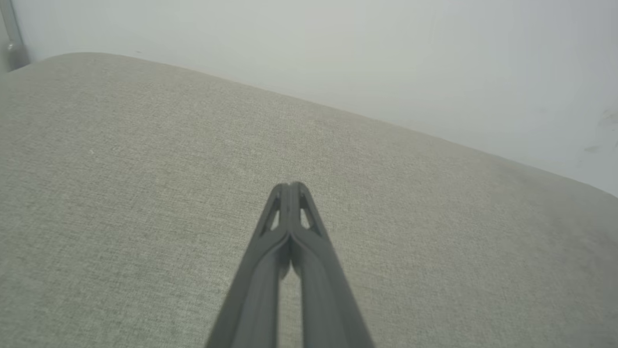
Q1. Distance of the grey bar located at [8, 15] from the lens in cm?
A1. 57.4

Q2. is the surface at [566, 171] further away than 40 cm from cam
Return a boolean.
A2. true

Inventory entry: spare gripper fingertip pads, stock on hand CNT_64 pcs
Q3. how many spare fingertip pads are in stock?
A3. CNT_64 pcs

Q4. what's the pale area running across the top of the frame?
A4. It's a plain, whitish, wall-like surface.

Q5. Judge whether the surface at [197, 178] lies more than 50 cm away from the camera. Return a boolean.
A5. false

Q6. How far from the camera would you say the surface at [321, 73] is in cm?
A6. 63.2

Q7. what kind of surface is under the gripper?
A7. plain grey-beige, finely textured

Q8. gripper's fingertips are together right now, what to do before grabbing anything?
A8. open the fingers first

